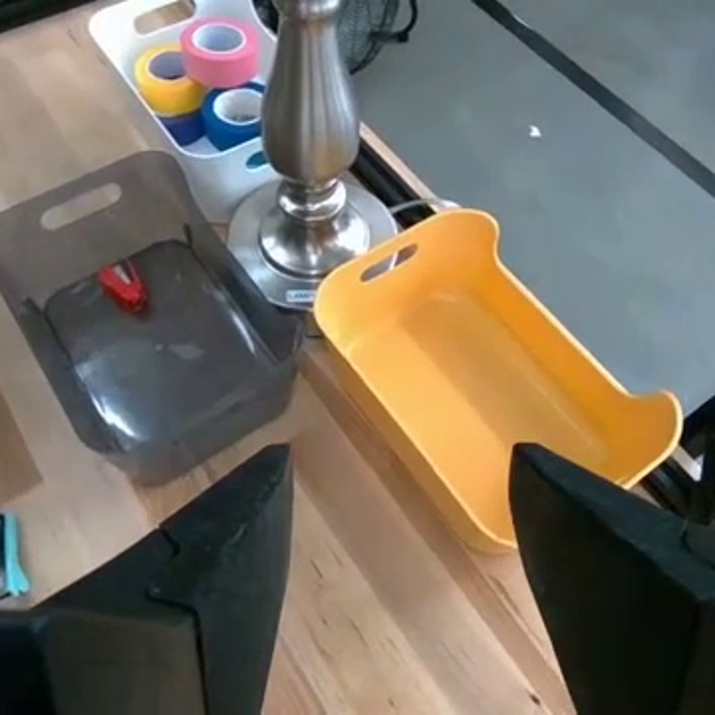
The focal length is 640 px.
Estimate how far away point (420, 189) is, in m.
0.522
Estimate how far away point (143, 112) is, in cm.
48.0
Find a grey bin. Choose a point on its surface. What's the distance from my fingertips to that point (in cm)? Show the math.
Where the fingertips would meet: pixel (413, 467), depth ~ 10.9 cm
Grey bin: pixel (143, 340), depth ~ 46.2 cm
Ahead = object depth - fingertip depth = 46.2 - 10.9 = 35.3 cm
Right of the fingertips ~ -16.0 cm
Down from the fingertips ~ -3.1 cm
Total distance = sqrt(ahead**2 + right**2 + down**2) = sqrt(35.3**2 + (-16.0)**2 + (-3.1)**2) = 38.9 cm
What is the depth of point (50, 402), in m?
0.437
